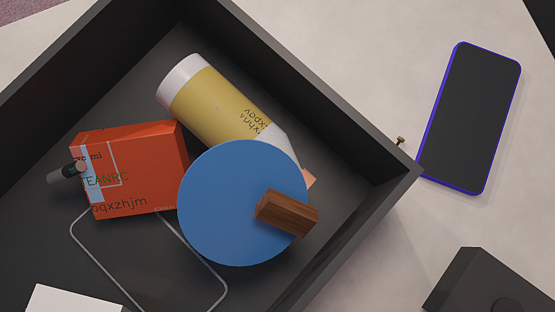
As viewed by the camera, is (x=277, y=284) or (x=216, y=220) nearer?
(x=216, y=220)

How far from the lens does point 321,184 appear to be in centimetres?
49.1

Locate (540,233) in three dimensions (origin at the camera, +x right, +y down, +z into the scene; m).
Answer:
(0.246, 0.073, 0.495)

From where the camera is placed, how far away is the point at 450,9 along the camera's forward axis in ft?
1.732

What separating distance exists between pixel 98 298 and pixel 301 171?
216 mm

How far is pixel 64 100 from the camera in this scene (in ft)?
1.451

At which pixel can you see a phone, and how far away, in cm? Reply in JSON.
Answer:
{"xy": [468, 118], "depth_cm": 50.2}

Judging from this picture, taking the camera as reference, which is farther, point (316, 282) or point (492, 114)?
point (492, 114)

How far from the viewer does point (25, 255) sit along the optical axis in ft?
1.544

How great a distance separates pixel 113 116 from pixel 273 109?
15.0 centimetres

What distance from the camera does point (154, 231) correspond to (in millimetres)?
470

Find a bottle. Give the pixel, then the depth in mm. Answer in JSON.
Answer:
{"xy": [218, 109], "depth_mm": 404}

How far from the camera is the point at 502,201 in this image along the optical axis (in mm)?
498

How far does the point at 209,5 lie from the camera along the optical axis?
0.416 m

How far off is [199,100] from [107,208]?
125 millimetres

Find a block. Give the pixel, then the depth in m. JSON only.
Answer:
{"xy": [286, 213], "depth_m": 0.383}

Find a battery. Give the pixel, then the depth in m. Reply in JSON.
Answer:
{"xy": [66, 172], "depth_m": 0.421}

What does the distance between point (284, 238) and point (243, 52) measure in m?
0.163

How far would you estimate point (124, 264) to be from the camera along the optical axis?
46.5cm

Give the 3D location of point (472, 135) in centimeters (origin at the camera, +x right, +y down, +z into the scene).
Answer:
(18.4, -1.9, 49.9)

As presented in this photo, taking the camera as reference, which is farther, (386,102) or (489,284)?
(386,102)
